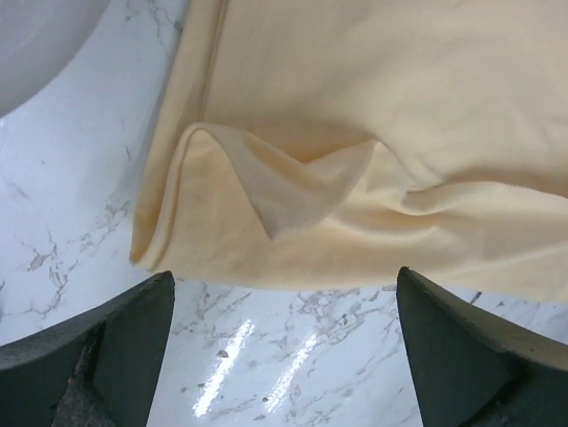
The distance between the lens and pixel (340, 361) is 14 in.
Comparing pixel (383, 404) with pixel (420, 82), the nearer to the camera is pixel (420, 82).
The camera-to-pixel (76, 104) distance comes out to 7 in.
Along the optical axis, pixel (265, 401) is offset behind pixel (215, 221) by 6 in.
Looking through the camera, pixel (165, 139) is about 8 in away.
